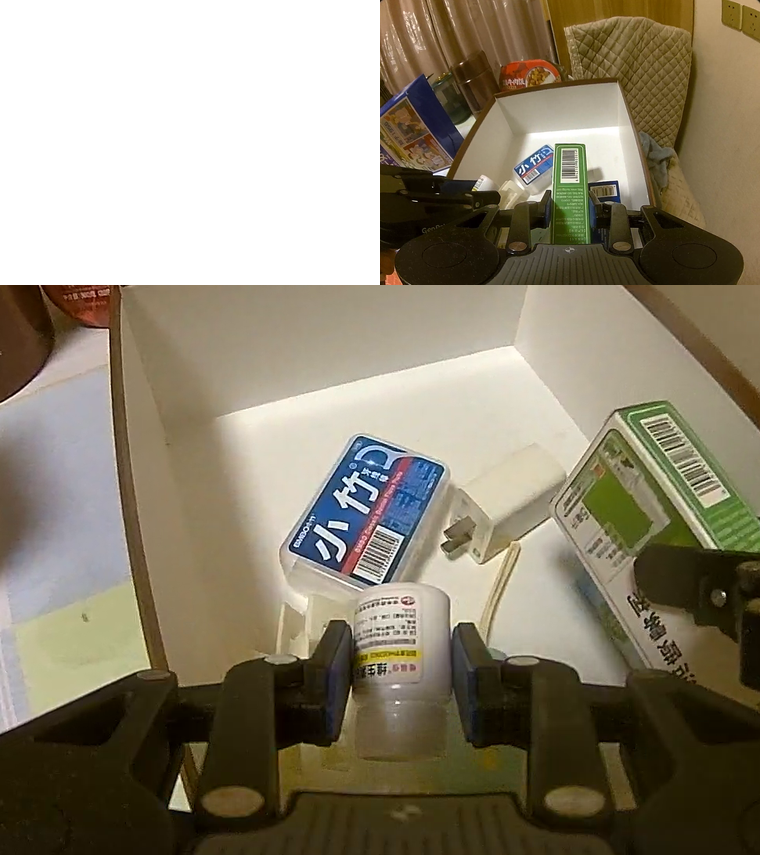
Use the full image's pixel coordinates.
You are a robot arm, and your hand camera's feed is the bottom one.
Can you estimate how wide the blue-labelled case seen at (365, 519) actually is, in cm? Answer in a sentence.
Width-wise, the blue-labelled case seen at (365, 519) comes in at 5.2 centimetres.
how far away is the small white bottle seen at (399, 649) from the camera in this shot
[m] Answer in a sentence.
The range from the camera to the small white bottle seen at (399, 649) is 0.138 metres.
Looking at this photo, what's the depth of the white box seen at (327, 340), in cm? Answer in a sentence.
The camera is separated from the white box seen at (327, 340) by 32.2 centimetres.
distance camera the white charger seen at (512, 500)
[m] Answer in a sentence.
From the viewpoint of this photo, the white charger seen at (512, 500) is 0.266 metres away.
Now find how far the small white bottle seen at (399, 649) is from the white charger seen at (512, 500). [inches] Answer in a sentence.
In the real scene, the white charger seen at (512, 500) and the small white bottle seen at (399, 649) are separated by 5.6 inches, point to point.
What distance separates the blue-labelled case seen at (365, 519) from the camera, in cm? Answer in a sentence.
From the viewpoint of this photo, the blue-labelled case seen at (365, 519) is 26.5 centimetres away.
